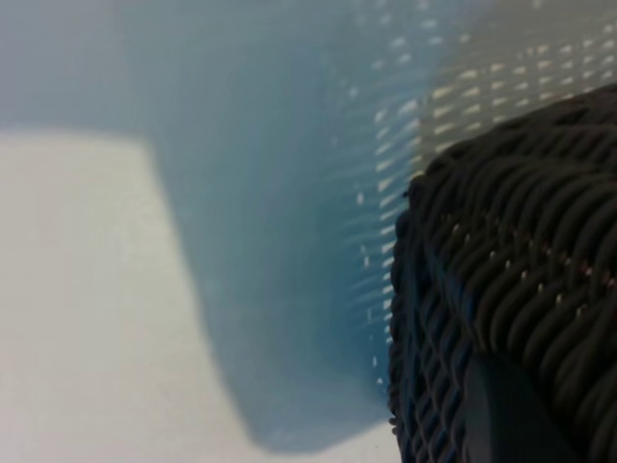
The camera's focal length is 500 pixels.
Q: How far is the spot at pixel (204, 293) from where the picture was taken? [centimeters]
A: Approximately 15.1 cm.
Q: Is the spot at pixel (218, 243) more than 22 cm from where the picture was taken?
A: No.
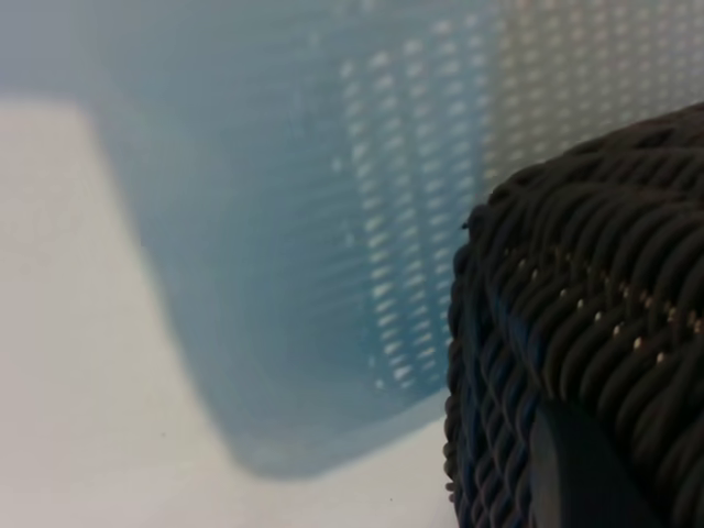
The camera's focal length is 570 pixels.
Q: How far is the spot at pixel (308, 426) from where the picture was taken? [centimeters]
A: Approximately 21.3 cm.
Q: Is the spot at pixel (43, 501) more than 10 cm from where the picture was taken?
A: Yes.
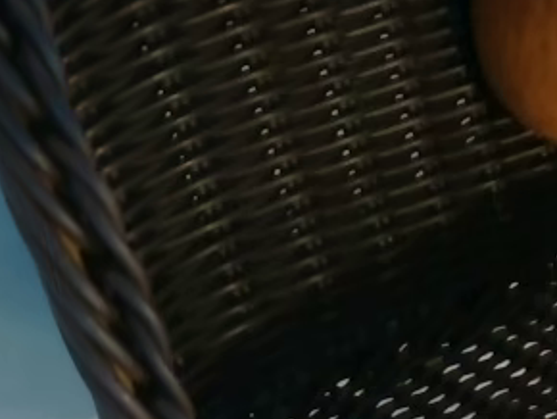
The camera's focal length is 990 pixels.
Q: How far is the spot at pixel (43, 348) from where the picture was taken? [centimeters]
A: Approximately 26.4 cm.
Q: Is the basket wall seen at (83, 266) more than 41 cm from where the picture was taken?
A: No.
